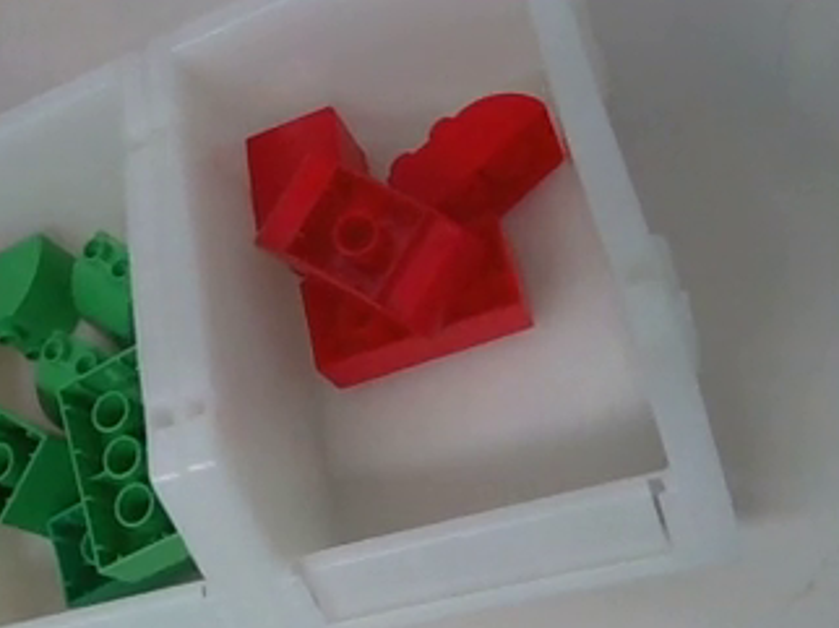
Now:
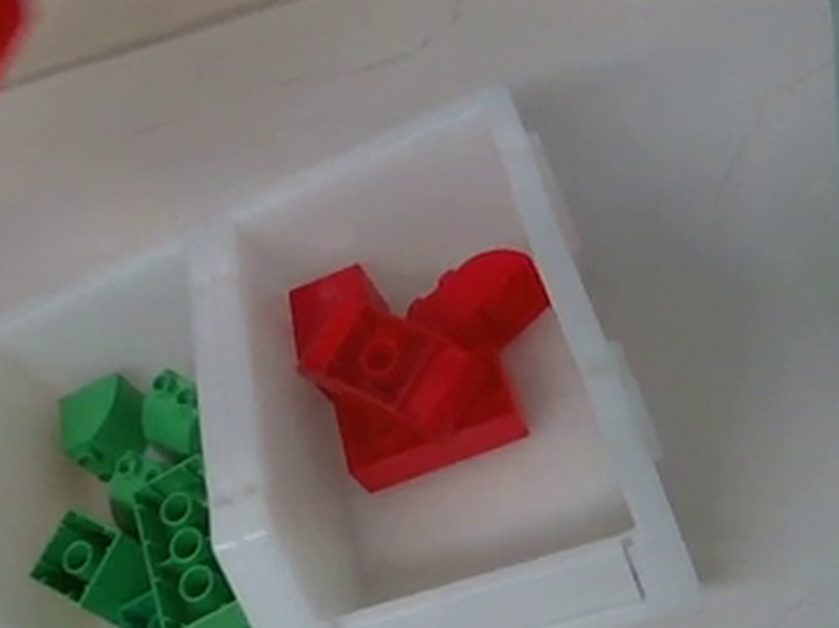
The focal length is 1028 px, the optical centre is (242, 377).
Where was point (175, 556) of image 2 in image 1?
[110, 470]
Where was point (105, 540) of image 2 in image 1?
[29, 443]
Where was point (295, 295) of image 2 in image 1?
[254, 145]
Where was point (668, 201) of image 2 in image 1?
[716, 30]
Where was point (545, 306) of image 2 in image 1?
[561, 162]
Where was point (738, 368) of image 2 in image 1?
[793, 250]
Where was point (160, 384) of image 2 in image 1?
[92, 250]
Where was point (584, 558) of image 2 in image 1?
[603, 500]
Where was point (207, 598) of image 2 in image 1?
[147, 523]
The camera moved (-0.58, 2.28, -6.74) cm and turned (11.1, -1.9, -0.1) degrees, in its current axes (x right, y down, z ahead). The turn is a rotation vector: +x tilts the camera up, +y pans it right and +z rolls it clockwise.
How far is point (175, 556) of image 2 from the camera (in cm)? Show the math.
Match in image 1: (110, 470)
Lens distortion: small
With the camera's turn undone = (110, 470) rotated by (-11.1, 1.9, 0.1) degrees = (140, 676)
Parallax in y = 676 - 556 = 120 px
Pixels from centre = 676 - 377 = 299 px
Depth = (focal length * move down - pixels from centre * move ahead) / parallax = (1028 * 2.28 - 299 * (-6.74)) / 120 = (2343.84 - (-2015.26)) / 120 = 4359.1 / 120 = 36.3 cm
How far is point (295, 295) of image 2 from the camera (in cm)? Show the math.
Match in image 1: (254, 145)
Lens distortion: small
With the camera's turn undone = (254, 145) rotated by (-11.1, 1.9, 0.1) degrees = (288, 348)
Parallax in y = 348 - 295 = 53 px
Pixels from centre = 348 - 377 = -29 px
Depth = (focal length * move down - pixels from centre * move ahead) / parallax = (1028 * 2.28 - (-29) * (-6.74)) / 53 = (2343.84 - 195.46) / 53 = 2148.38 / 53 = 40.5 cm
